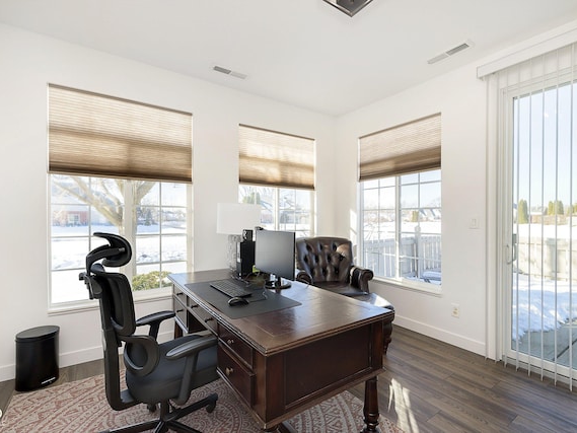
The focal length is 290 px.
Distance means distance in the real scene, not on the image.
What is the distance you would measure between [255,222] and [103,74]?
202cm

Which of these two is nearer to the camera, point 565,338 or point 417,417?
point 417,417

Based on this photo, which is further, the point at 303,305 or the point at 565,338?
the point at 565,338

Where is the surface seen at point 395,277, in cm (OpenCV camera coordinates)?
(138, 78, 375)

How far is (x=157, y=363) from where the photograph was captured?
152 centimetres

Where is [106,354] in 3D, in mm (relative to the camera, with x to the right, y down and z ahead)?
(-915, 696, 1479)

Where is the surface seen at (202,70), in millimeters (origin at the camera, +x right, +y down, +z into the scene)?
(-922, -1566, 3139)

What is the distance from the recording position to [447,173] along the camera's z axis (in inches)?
124

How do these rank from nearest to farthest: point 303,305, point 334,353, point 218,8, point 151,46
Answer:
1. point 334,353
2. point 303,305
3. point 218,8
4. point 151,46

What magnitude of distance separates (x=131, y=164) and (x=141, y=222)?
1.97 feet

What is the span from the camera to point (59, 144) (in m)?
2.62

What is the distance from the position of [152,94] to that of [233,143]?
0.98 m

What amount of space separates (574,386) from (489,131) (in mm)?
2238

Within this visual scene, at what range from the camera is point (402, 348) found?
301cm

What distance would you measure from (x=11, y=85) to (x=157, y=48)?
48.0 inches

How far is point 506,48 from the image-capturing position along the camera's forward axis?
2665 millimetres

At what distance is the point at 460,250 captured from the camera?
3.04 m

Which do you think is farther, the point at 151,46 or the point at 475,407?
the point at 151,46

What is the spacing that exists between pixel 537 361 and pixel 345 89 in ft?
10.9

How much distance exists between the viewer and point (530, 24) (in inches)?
92.6

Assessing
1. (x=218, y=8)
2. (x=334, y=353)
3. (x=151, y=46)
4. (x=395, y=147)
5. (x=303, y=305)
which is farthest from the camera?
(x=395, y=147)

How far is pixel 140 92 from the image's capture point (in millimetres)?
2988

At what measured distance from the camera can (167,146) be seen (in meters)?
3.15
